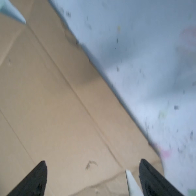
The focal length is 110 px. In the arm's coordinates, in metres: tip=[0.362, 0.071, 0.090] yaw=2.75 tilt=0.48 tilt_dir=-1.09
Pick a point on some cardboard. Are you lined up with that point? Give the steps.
Cardboard: pixel (42, 110)
Going straight down, the gripper lands at: (109, 130)
Offset right in the image ≈ -0.124 m
Offset up in the image ≈ 0.019 m
Image right, in the arm's axes = (cos(yaw), sin(yaw)) = (cos(2.75), sin(2.75)) = (-0.924, 0.382)
Image up, in the arm's axes = (-sin(yaw), cos(yaw)) = (-0.382, -0.924)
Move = offset right × image right + offset up × image up = -0.124 × (-0.924, 0.382) + 0.019 × (-0.382, -0.924) = (0.107, -0.065) m
Target = tip + move = (0.362, 0.071) + (0.107, -0.065) = (0.469, 0.006) m
Distance to move = √(0.107² + (-0.065)²) = 0.125 m
Lined up (within 0.02 m)? 0.125 ≥ 0.02, so no
